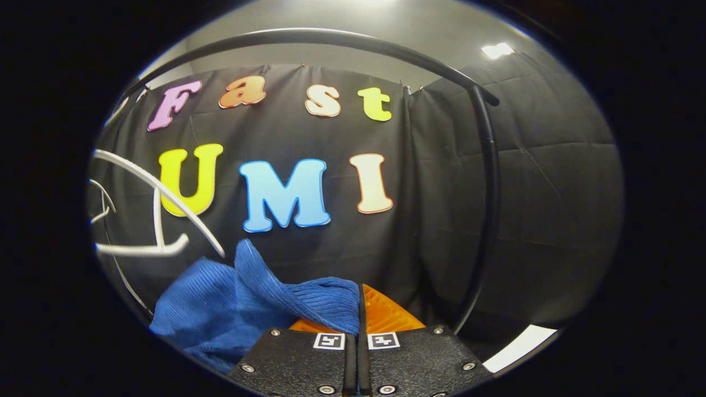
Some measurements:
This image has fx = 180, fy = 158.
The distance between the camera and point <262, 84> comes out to 61.9 centimeters.
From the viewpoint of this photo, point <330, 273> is 67.4 centimeters away.
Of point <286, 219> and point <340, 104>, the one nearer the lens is point <286, 219>.
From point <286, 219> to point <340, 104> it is 66.6 centimeters.
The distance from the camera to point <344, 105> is 79.0 centimeters.
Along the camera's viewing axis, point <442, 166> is 75.3 centimeters out.
